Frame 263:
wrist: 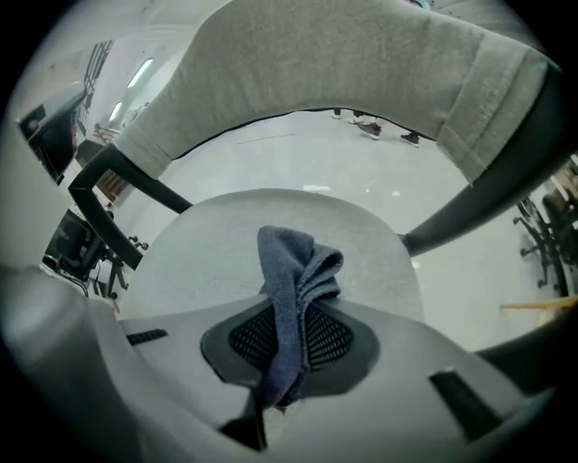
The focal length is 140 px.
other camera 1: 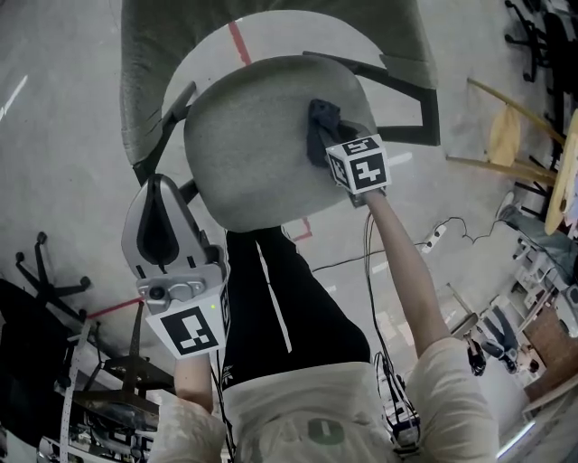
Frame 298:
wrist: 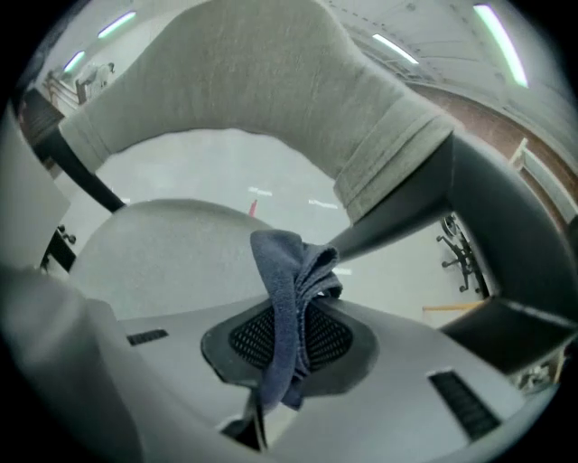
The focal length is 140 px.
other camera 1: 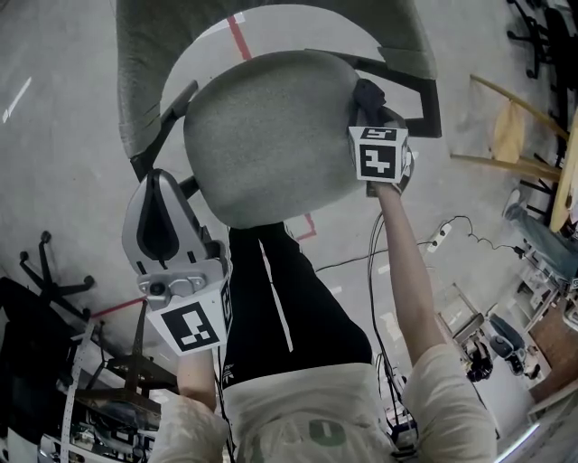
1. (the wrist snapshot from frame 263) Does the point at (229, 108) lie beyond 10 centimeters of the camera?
Yes.
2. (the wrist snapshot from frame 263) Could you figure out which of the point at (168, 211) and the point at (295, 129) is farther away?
The point at (295, 129).
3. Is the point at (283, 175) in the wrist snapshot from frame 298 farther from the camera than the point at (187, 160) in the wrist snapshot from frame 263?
No.
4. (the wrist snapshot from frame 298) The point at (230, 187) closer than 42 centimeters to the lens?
No.
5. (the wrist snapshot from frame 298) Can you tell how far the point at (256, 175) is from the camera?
~106.8 centimeters.
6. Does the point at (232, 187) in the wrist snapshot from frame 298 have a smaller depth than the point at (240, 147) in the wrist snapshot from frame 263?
Yes.
